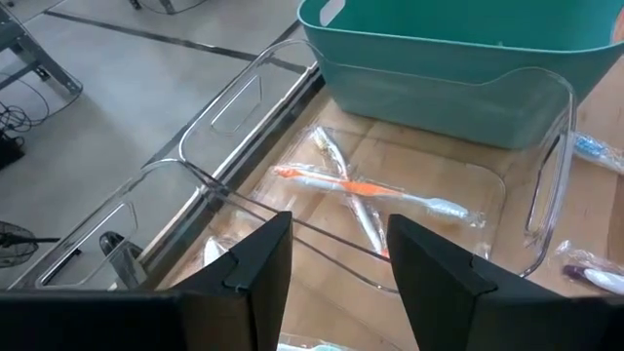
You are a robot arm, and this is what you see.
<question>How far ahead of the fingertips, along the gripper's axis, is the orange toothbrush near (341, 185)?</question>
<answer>0.188 metres</answer>
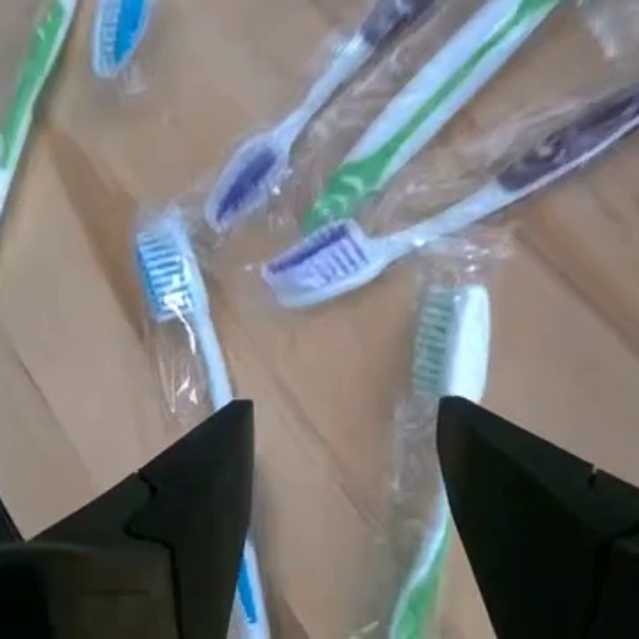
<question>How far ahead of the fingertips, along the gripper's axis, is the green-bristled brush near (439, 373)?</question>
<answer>0.040 metres</answer>
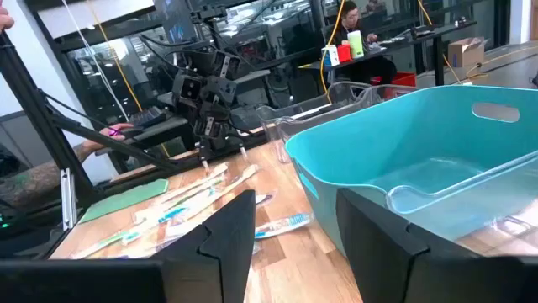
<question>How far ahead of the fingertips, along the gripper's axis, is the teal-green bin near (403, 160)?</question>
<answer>0.306 metres</answer>
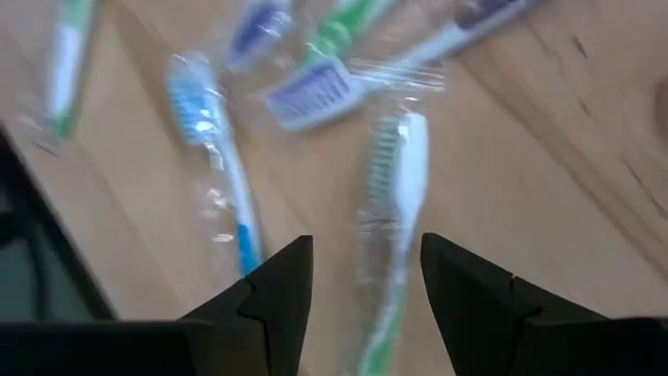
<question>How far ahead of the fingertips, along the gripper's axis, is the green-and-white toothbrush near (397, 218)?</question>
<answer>0.011 metres</answer>
